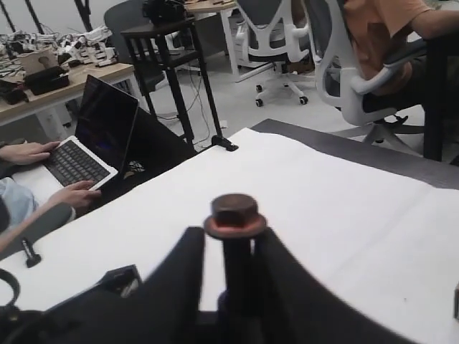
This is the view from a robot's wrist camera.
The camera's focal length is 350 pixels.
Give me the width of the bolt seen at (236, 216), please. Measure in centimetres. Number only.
1.5
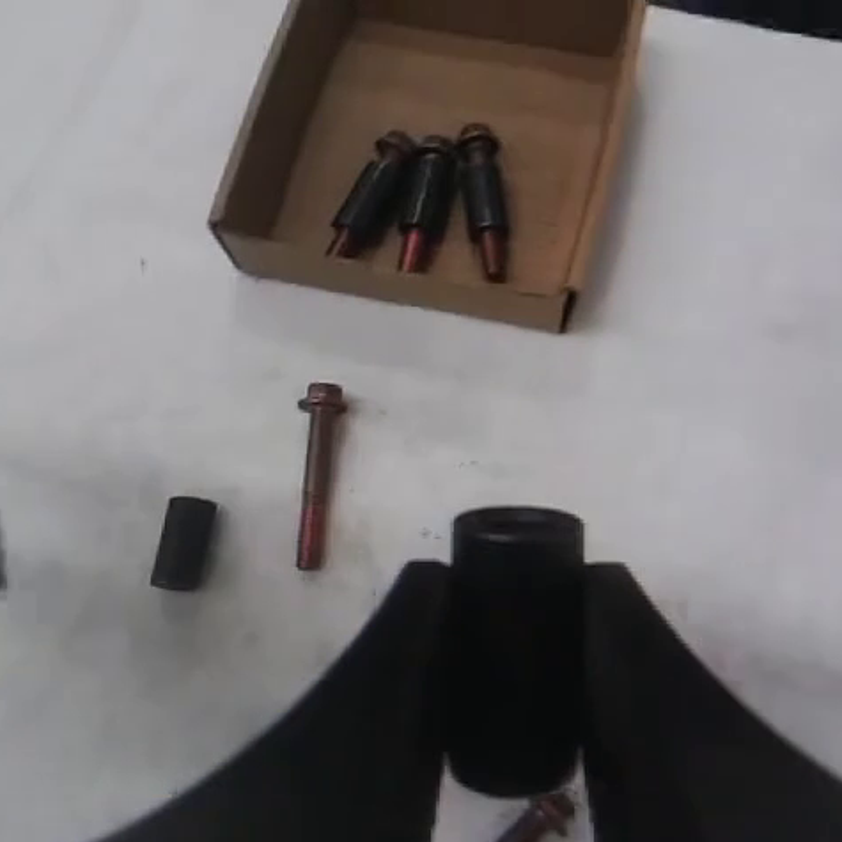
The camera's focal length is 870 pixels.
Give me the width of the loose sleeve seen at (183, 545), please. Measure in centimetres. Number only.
1.8
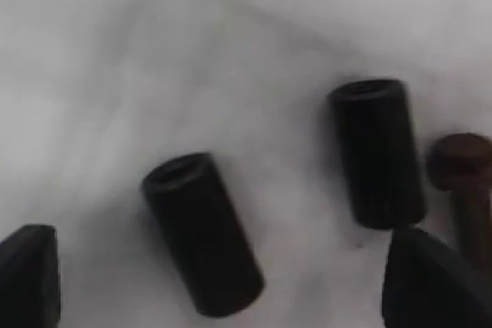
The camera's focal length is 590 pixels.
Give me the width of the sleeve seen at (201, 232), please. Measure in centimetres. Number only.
1.8
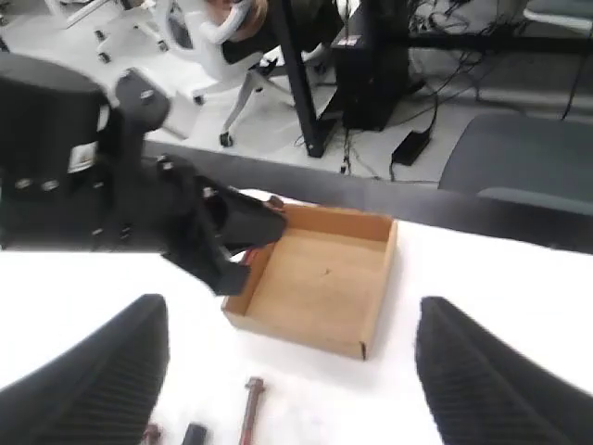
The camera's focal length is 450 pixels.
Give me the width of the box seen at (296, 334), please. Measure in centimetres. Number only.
15.9
